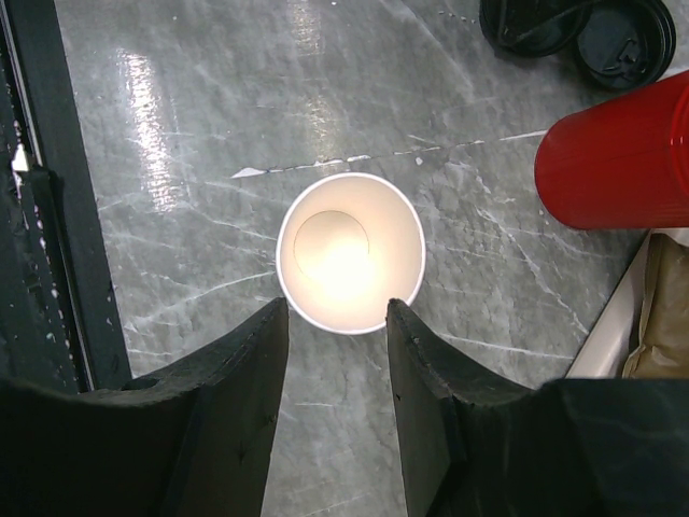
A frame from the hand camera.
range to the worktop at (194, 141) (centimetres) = 33
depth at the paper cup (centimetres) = 34
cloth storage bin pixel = can't see any cloth storage bin
